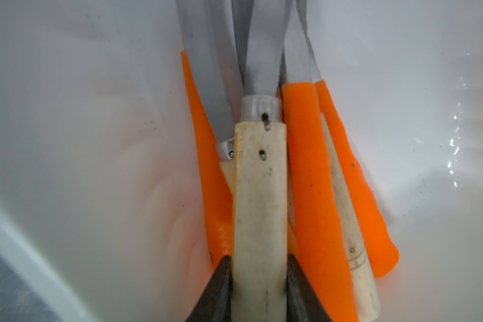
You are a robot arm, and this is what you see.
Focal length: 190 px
Prompt: If a sheet were pulled sideways across the picture so it covered the grey-bladed small sickle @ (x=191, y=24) before the pale wooden handle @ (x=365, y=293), which side would it come from, right or left?
Response: left

Prompt: Along the image's horizontal, which way should someone push the pale wooden handle to move it toward the grey-bladed small sickle, left or right?
Response: left

Prompt: A graduated filter darkens the photo progressively toward its bottom edge. Which of the pale wooden handle or the grey-bladed small sickle gets darkened more?
Response: the pale wooden handle

